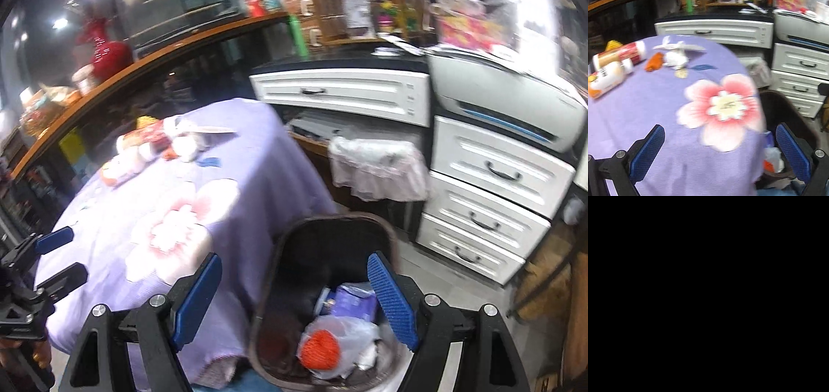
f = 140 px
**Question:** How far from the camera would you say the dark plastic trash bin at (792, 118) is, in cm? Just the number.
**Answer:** 40.8

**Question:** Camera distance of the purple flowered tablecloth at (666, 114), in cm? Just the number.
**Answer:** 22.4

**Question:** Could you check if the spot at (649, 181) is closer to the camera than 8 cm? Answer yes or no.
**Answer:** No

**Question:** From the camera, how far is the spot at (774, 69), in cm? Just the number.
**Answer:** 74.3

